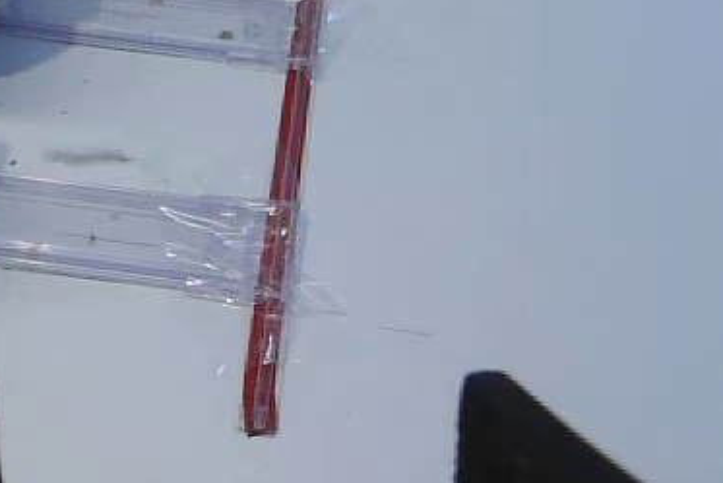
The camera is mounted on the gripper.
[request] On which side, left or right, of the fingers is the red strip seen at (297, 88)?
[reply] The answer is right.
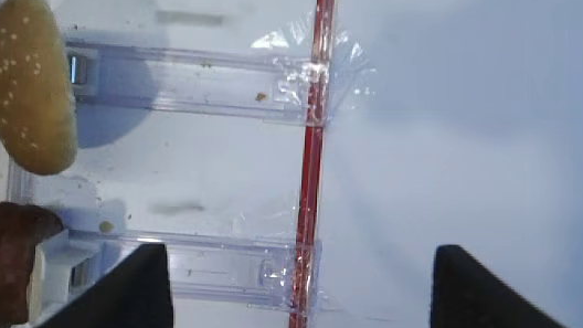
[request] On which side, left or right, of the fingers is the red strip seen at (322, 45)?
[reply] The answer is right.
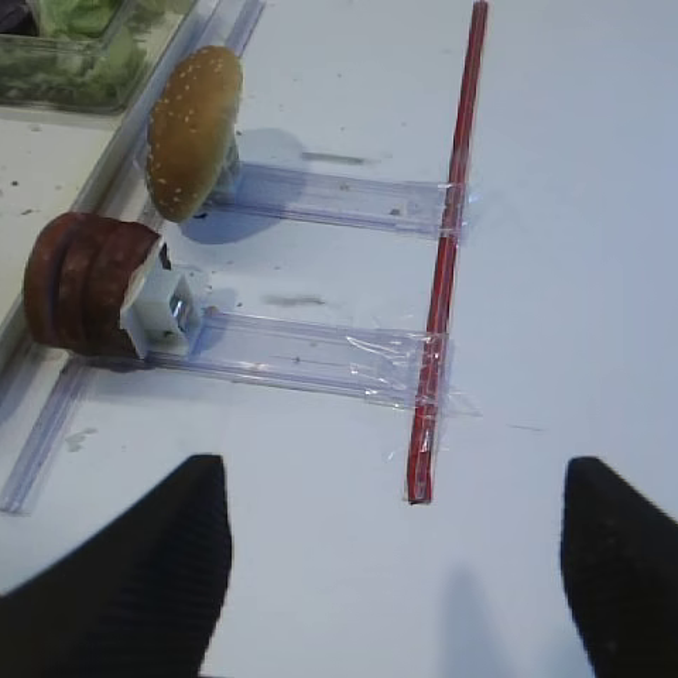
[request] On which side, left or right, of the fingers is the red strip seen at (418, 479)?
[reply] The answer is right.
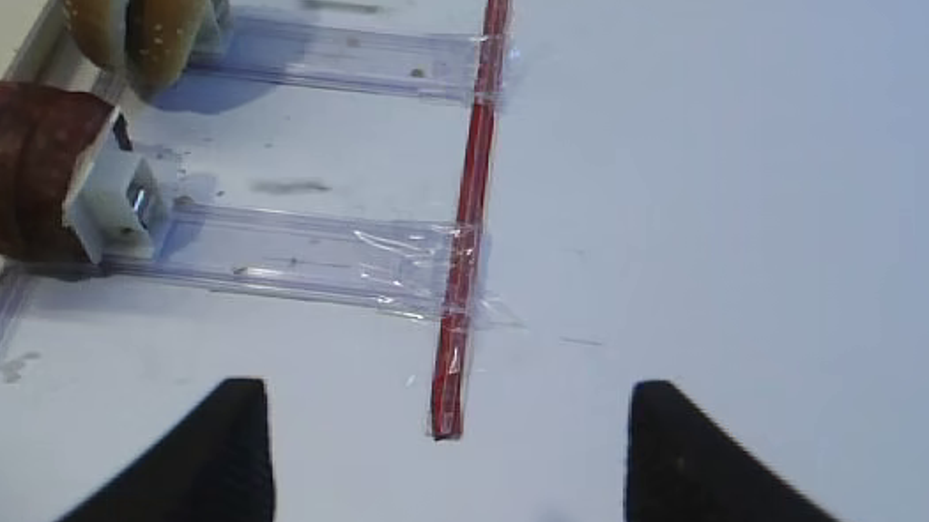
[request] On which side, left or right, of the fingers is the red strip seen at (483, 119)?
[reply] The answer is right.
